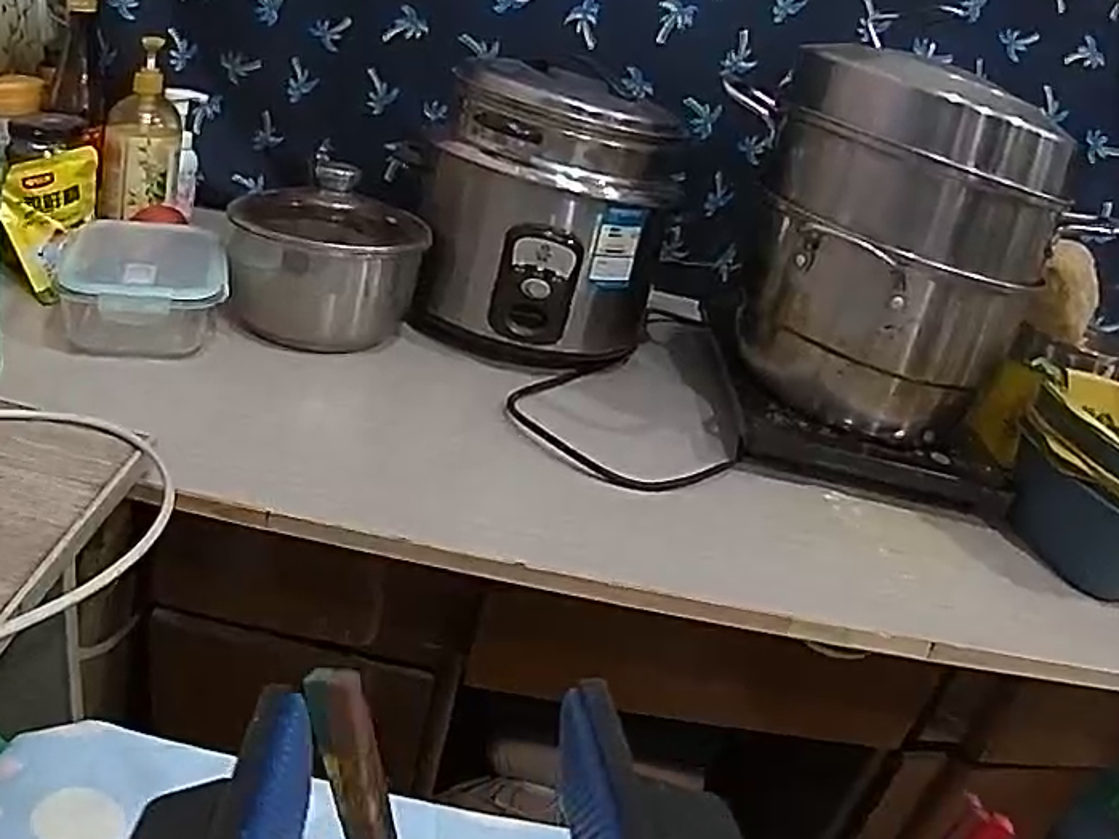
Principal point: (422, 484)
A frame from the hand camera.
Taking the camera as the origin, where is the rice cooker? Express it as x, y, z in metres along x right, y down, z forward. (0.102, -0.217, 0.842)
